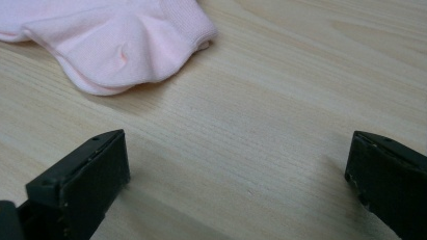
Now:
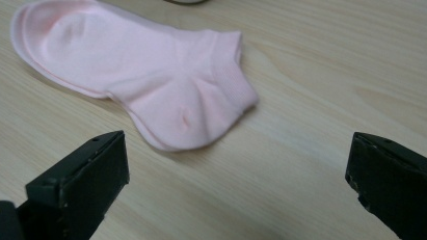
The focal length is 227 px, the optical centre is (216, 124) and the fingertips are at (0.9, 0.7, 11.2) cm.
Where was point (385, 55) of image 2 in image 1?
out of view
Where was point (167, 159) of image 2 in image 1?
[103, 107]
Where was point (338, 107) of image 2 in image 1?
[313, 41]
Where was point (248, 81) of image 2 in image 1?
[204, 11]
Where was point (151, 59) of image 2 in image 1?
out of view
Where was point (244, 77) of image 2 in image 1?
[199, 6]
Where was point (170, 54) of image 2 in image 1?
out of view
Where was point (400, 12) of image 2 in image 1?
out of view
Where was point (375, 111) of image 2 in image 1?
[356, 44]
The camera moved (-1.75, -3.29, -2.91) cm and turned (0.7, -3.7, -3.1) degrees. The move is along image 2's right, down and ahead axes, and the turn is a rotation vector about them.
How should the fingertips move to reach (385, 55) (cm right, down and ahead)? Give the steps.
In image 1: out of view, so can't triangulate
Estimated depth ≈ 17.8 cm
Right of the camera ≈ 13.4 cm
Down from the camera ≈ -5.5 cm
From the fingertips = (right, down, depth) - fingertips = (13.4, -5.5, 17.8) - (0.9, 0.7, 11.2) = (12.5, -6.2, 6.6) cm
If I closed now, would that point be between the fingertips? no
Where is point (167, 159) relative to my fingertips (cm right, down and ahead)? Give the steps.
In image 1: (103, 107)
Lens distortion: small
Without the rotation = (103, 107) rotated by (-0.7, 3.7, 3.1) degrees = (122, 105)
Parallax in y = 105 - 159 = -54 px
Pixels from centre = 105 - 124 = -19 px
Depth = (focal length * move down - pixels from centre * move ahead) / parallax = (227 * (-3.29) - (-19) * (-2.91)) / (-54) = (-746.83 - 55.29) / (-54) = -802.12 / (-54) = 14.9 cm
Right of the camera = (x - centre x) * depth / focal length = (167 - 216) * 14.9 / 227 = -3.2 cm
Down from the camera = (y - centre y) * depth / focal length = (159 - 124) * 14.9 / 227 = 2.3 cm
From the fingertips = (right, down, depth) - fingertips = (-3.2, 2.3, 14.9) - (0.9, 0.7, 11.2) = (-4.1, 1.6, 3.7) cm
If I closed now, would that point be between the fingertips? no
